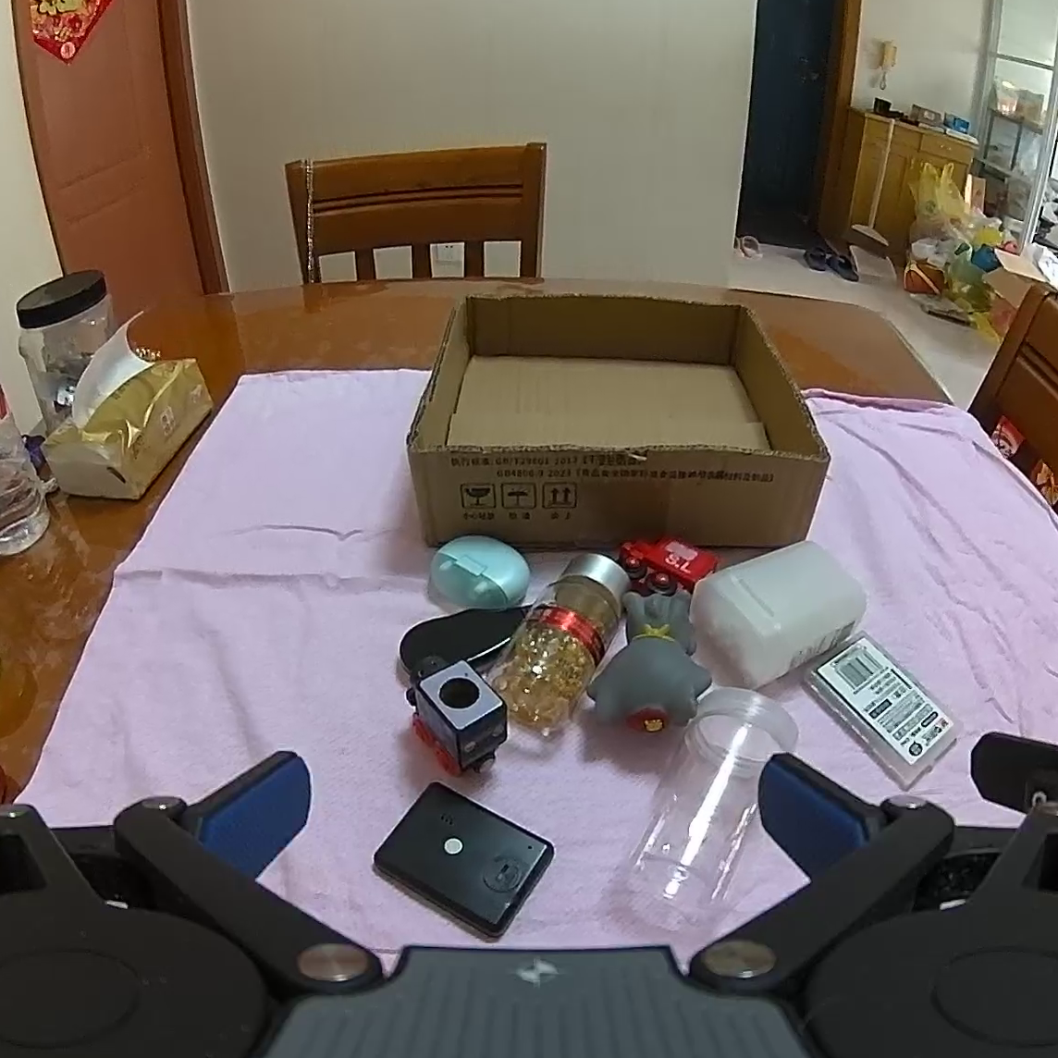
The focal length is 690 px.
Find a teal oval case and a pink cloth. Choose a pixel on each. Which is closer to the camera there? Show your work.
Teal oval case: at (478, 573), depth ≈ 39.1 cm
Pink cloth: at (248, 548), depth ≈ 43.7 cm
Compare the depths: 39.1 < 43.7
Closer to the camera: teal oval case
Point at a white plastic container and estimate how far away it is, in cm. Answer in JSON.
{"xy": [776, 608], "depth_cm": 34.7}
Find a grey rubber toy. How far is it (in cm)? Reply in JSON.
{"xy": [651, 671], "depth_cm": 32.3}
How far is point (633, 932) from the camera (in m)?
0.273
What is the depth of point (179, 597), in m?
0.403
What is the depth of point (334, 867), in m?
0.290
